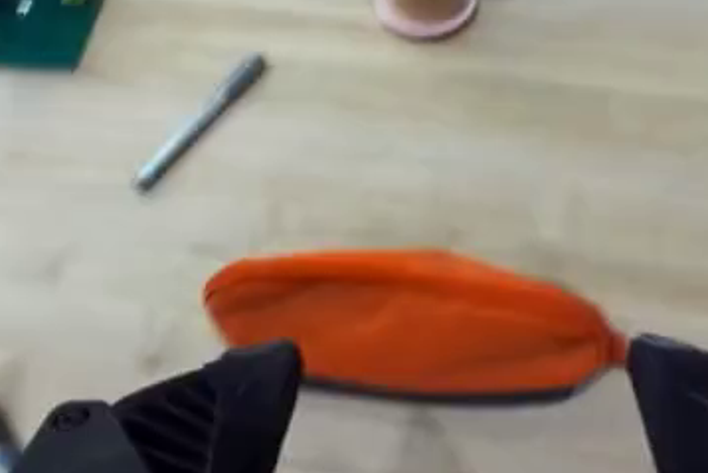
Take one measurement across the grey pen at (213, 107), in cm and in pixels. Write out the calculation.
True span ≈ 13.9 cm
Endpoints: (136, 188), (262, 57)
Span in pixels = √((262 - 136)² + (188 - 57)²) = 182 px
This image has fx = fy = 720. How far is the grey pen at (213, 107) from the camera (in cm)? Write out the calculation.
Depth = focal length · true span / span in pixels = 720 · 13.9 / 182 = 55.0 cm
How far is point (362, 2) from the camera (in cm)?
59.1
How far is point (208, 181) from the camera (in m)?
0.520
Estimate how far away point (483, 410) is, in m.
0.443
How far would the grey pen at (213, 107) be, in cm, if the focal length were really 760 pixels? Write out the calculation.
Depth = focal length · true span / span in pixels = 760 · 13.9 / 182 = 58.0 cm
